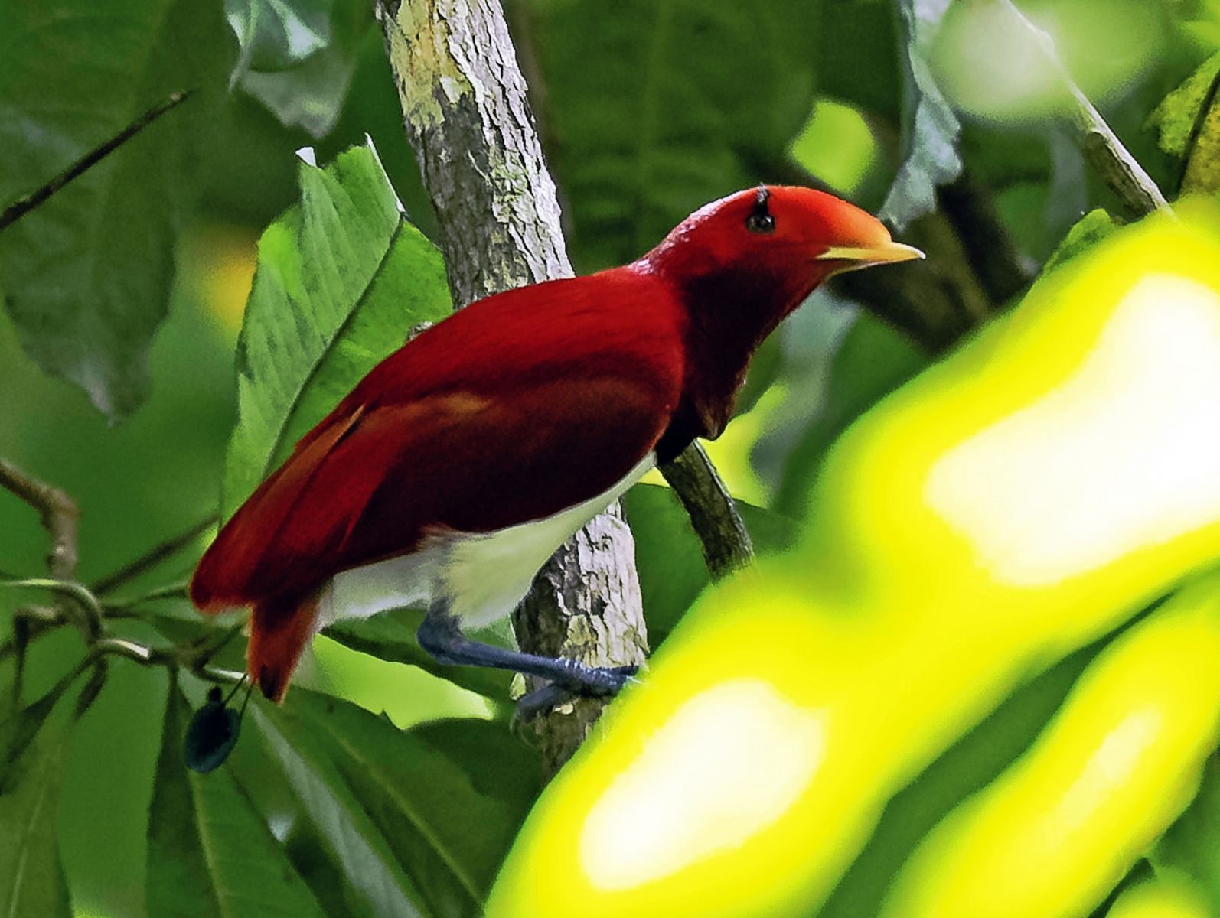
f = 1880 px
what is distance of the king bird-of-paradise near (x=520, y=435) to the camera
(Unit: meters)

0.346 m

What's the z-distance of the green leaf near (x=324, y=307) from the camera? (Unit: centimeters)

39.2 cm

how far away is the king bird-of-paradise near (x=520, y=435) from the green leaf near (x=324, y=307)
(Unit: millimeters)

69 mm

